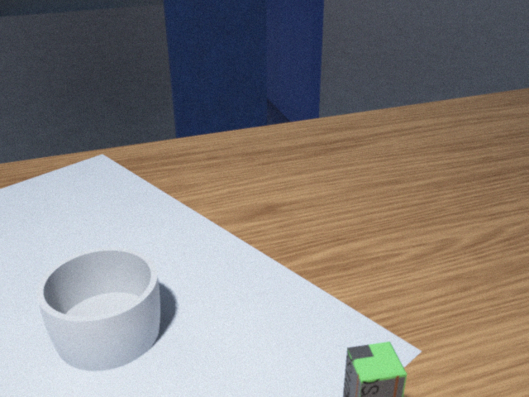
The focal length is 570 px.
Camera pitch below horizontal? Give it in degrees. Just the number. 30
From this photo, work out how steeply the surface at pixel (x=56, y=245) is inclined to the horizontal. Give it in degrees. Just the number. 0
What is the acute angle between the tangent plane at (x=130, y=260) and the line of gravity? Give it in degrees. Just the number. 0
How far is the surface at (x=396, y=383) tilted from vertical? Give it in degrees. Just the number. 0
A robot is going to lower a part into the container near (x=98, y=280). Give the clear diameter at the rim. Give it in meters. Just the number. 0.05
